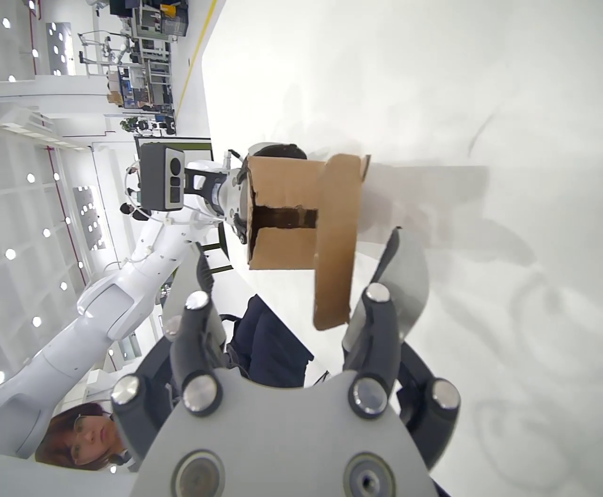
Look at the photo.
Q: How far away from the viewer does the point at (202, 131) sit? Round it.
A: ~3.09 m
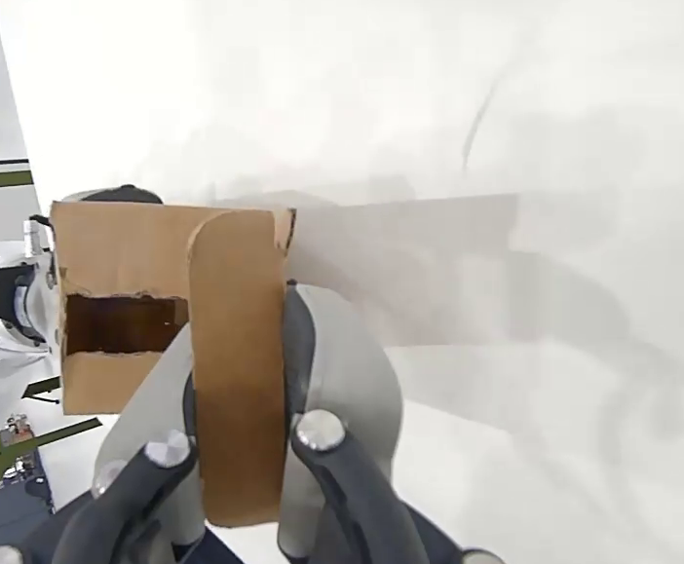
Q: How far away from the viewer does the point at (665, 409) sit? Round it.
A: ~0.13 m
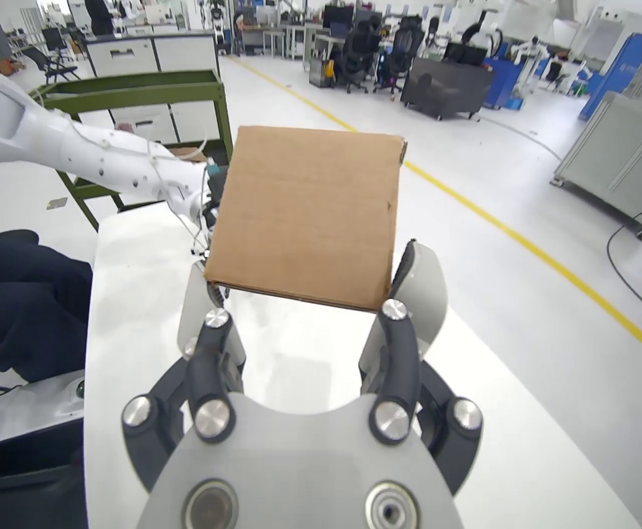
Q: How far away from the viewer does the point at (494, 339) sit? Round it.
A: ~1.04 m
